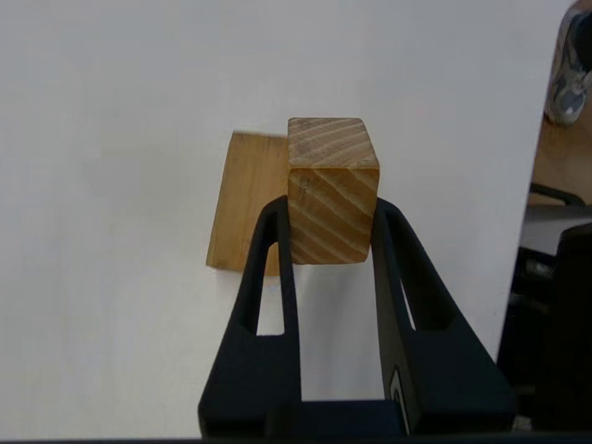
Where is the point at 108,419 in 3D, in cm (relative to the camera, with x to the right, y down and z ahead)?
(-8.8, 9.2, 18.5)

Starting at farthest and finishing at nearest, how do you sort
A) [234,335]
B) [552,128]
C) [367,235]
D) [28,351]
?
[552,128], [28,351], [367,235], [234,335]

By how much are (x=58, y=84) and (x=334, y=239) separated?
18.6cm

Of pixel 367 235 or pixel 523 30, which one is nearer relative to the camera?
pixel 367 235

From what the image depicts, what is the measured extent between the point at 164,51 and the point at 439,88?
15.4 centimetres

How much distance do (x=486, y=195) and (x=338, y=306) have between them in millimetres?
98

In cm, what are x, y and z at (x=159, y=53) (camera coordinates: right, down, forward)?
(-7.5, -9.2, 22.1)

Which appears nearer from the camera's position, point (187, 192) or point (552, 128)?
point (187, 192)

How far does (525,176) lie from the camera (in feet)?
0.693

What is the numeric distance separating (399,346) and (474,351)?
0.046ft

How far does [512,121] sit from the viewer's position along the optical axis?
0.712ft

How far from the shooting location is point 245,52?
222mm

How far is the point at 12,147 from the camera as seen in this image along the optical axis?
0.210 meters

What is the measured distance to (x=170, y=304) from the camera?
7.68 inches

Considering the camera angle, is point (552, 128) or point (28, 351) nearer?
point (28, 351)

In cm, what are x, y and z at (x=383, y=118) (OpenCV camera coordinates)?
(4.8, -5.6, 21.6)

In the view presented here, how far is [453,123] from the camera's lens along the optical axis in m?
0.216

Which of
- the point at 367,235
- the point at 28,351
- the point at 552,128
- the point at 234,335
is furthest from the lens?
the point at 552,128

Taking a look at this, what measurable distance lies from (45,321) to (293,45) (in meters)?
0.192

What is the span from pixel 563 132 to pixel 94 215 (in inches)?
44.29

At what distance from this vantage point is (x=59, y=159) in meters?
0.208

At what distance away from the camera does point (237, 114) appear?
21.5 centimetres

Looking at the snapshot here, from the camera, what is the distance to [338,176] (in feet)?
0.370
